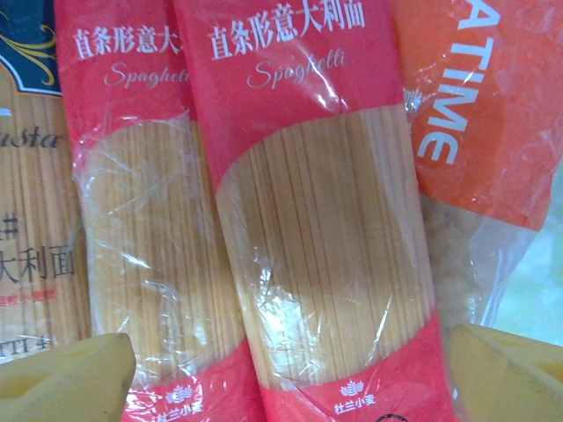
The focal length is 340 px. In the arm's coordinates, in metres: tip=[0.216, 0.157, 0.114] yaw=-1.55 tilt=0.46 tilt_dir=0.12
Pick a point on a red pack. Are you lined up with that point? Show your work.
Red pack: at (296, 78)
Going straight down, the gripper lands at: (295, 301)
Offset right in the image: about 0.003 m
Offset up in the image: about 0.087 m
Image right, in the arm's axes = (cos(yaw), sin(yaw)) = (cos(-1.55), sin(-1.55)) = (0.021, -1.000)
Image up, in the arm's axes = (-sin(yaw), cos(yaw)) = (1.000, 0.021)
Move = offset right * image right + offset up * image up = 0.003 * (0.021, -1.000) + 0.087 * (1.000, 0.021) = (0.087, -0.001) m
Target = tip + move = (0.216, 0.157) + (0.087, -0.001) = (0.303, 0.156) m
Length of the move = sqrt(0.087^2 + (-0.001)^2) = 0.087 m
Lined up (within 0.02 m)? 0.087 >= 0.02, so no
